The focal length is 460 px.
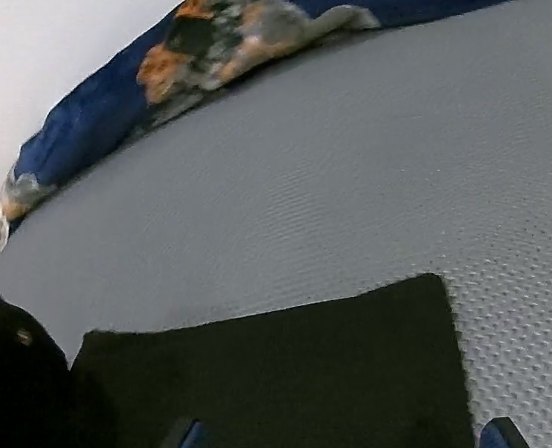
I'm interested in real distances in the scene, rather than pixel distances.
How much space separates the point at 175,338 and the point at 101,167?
0.408 meters

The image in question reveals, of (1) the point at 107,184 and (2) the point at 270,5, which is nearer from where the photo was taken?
(2) the point at 270,5

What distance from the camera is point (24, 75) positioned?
64.5 cm

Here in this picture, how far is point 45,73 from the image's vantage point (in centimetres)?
64.3

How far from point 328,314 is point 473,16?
1.135 feet

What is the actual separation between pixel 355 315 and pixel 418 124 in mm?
163

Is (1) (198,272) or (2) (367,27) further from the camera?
(2) (367,27)

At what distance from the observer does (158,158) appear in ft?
1.716

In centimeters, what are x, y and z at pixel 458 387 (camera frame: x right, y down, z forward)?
(8.0, 7.2, 18.2)

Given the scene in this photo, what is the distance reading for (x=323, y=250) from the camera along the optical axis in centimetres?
28.6

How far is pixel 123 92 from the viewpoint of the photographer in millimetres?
549

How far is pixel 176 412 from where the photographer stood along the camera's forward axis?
0.258 meters

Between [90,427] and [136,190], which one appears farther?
[136,190]

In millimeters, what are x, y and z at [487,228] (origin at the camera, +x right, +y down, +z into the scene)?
(115, 0, 233)

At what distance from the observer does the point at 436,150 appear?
0.295 m

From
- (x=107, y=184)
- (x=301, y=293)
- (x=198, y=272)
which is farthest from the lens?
(x=107, y=184)

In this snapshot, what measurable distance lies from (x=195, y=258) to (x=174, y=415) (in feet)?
0.427

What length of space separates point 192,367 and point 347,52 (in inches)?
13.91

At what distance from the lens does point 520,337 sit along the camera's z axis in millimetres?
183

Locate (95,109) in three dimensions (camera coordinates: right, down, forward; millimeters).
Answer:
(-242, -159, 568)

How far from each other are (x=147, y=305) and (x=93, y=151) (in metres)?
0.356

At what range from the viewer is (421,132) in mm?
315

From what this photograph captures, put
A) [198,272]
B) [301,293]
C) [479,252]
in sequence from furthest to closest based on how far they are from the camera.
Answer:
[198,272] > [301,293] > [479,252]
